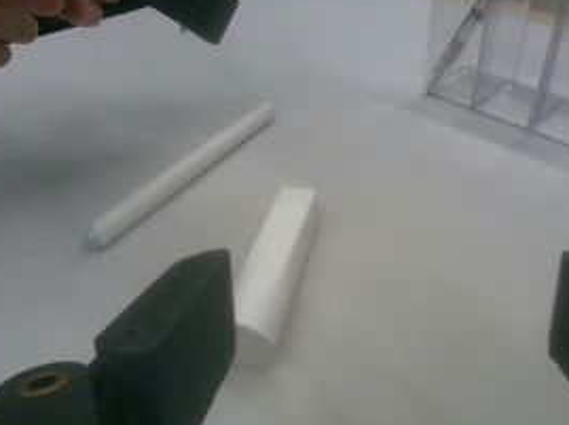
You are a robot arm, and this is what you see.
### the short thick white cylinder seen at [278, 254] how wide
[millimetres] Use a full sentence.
The estimated width of the short thick white cylinder seen at [278, 254] is 22 mm.

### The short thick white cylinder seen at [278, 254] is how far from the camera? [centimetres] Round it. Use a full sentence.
The distance from the camera to the short thick white cylinder seen at [278, 254] is 19 cm.

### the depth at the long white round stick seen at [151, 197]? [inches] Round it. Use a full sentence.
The camera is separated from the long white round stick seen at [151, 197] by 10 in.

